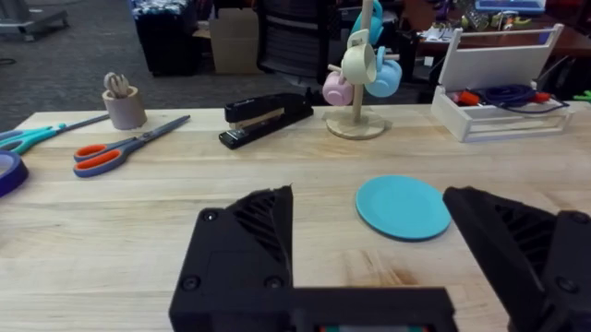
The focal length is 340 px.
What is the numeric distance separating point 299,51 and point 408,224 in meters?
1.464

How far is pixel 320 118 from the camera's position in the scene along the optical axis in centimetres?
62.2

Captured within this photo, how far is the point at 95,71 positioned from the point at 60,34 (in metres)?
1.696

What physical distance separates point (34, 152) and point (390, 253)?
1.854 feet

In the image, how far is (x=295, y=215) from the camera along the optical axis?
418 mm

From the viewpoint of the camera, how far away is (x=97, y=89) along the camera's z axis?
2.843 metres

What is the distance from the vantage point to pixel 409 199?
16.95 inches

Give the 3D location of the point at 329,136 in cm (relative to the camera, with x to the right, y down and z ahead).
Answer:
(6.2, -5.7, 57.2)

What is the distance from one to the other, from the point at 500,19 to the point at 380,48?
1.208m

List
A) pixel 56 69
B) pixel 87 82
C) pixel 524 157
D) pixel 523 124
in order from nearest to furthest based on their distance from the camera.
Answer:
pixel 524 157
pixel 523 124
pixel 87 82
pixel 56 69

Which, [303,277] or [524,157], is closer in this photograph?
[303,277]

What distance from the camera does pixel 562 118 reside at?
0.551m

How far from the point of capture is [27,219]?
0.419 m

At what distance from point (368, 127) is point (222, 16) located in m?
2.687

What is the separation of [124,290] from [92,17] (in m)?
6.016

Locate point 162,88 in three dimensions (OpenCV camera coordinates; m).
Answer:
(-1.101, -0.682, 2.850)

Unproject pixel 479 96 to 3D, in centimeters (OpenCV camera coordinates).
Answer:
(32.9, -12.9, 59.3)

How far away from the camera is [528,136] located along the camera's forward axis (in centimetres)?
55.5

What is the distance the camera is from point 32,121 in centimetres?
63.1

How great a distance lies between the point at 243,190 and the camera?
0.459 meters

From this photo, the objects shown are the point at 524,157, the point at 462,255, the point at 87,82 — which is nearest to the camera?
the point at 462,255

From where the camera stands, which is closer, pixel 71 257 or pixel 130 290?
pixel 130 290
